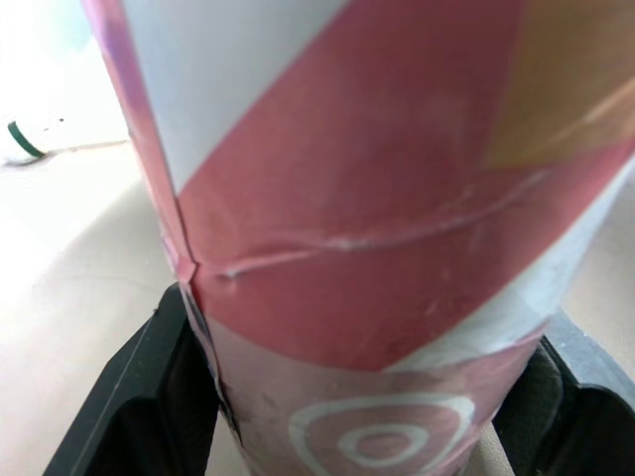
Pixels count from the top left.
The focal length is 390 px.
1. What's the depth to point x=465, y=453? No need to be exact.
73mm.
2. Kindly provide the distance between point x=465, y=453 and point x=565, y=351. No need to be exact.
They're about 27mm apart.
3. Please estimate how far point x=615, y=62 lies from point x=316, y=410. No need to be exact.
I'd say 57mm.
